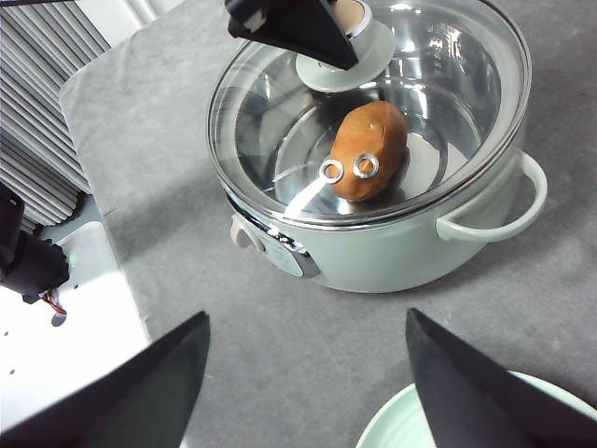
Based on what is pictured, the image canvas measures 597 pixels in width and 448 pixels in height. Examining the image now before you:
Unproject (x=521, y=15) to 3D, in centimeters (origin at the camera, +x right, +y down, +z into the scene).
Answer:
(24.9, -24.0, 48.9)

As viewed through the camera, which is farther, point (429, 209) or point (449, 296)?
point (449, 296)

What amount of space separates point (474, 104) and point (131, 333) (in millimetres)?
390

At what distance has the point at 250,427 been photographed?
357 mm

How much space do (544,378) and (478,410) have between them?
0.283 meters

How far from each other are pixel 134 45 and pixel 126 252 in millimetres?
396

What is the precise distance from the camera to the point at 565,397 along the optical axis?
28.4 centimetres

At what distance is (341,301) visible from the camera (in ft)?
1.271

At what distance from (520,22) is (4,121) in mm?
1449

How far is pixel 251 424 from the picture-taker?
0.358 metres

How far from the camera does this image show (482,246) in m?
0.339

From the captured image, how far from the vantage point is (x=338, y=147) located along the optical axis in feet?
1.132

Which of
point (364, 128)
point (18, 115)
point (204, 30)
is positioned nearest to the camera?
point (364, 128)

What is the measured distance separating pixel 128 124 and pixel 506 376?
0.618m

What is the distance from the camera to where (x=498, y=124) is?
275 mm

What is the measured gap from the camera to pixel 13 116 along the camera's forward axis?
4.337ft

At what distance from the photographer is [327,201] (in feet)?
1.239

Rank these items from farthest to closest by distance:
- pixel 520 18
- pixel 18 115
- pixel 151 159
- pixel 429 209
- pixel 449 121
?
1. pixel 18 115
2. pixel 151 159
3. pixel 520 18
4. pixel 449 121
5. pixel 429 209

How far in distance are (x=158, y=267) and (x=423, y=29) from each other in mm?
355

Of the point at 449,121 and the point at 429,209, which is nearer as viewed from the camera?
the point at 429,209

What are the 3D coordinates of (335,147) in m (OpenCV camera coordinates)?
(0.024, -0.063, 0.348)

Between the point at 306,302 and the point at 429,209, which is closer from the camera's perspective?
the point at 429,209

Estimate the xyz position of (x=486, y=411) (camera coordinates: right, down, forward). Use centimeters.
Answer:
(3.4, 3.5, 7.9)
